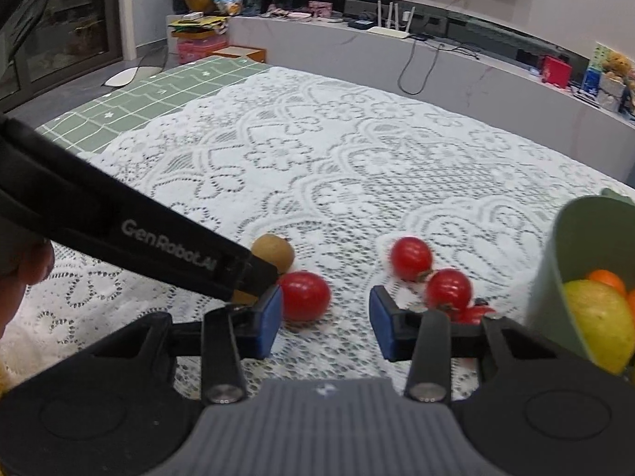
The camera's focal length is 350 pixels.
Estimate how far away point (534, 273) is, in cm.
23.6
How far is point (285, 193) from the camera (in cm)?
29.3
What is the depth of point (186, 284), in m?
0.096
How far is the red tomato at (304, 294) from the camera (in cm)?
20.0
